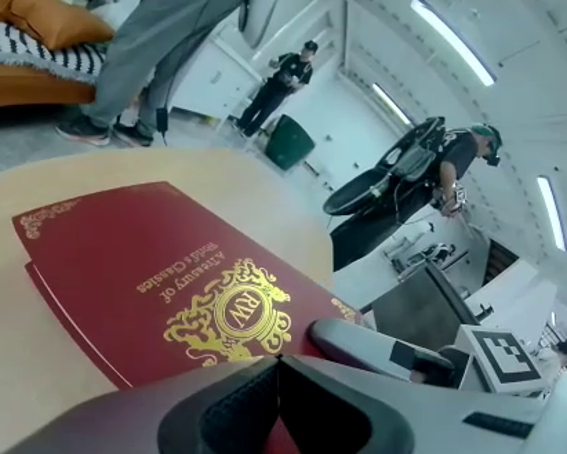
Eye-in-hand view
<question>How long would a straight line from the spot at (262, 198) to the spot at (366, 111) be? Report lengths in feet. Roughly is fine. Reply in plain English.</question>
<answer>Just about 17 feet.</answer>
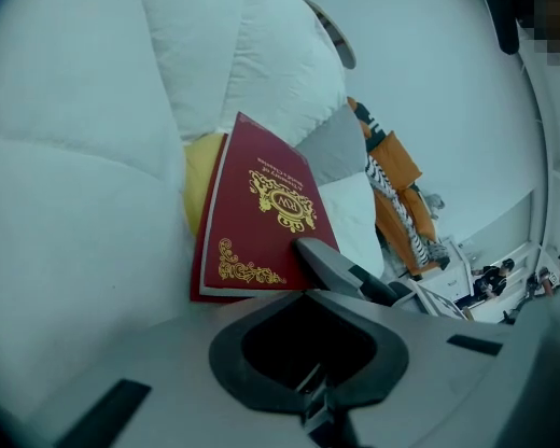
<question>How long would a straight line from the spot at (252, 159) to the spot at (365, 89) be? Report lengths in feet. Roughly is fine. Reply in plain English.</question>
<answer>Just about 5 feet.</answer>
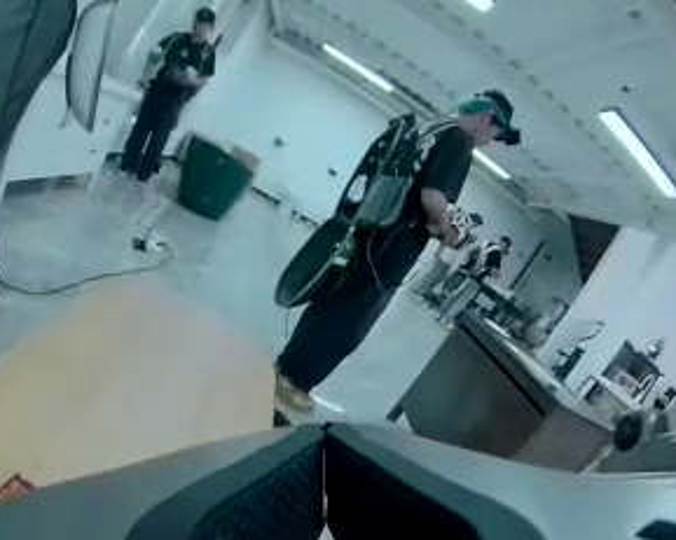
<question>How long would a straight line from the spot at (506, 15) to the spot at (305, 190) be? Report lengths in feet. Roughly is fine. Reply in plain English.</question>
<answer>Just about 10 feet.</answer>
